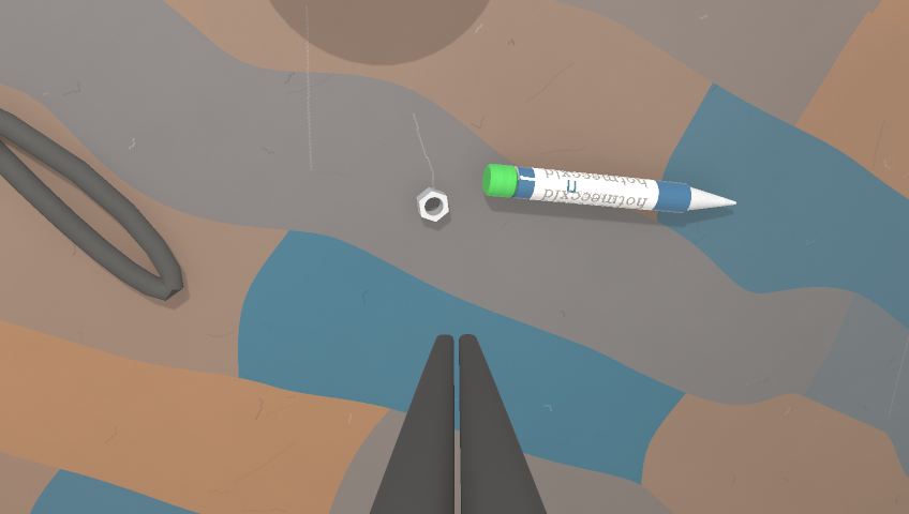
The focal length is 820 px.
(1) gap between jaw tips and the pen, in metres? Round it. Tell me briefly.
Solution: 0.13m from the fingertips.
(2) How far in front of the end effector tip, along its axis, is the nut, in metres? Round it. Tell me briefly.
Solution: That'd be 0.12m.
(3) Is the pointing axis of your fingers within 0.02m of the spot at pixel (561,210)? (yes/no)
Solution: no
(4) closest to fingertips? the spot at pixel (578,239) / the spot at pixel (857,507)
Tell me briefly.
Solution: It's the spot at pixel (578,239).
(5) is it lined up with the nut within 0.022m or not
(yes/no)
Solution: yes
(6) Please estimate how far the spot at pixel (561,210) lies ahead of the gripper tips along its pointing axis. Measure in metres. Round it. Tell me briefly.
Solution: Still 0.13m.
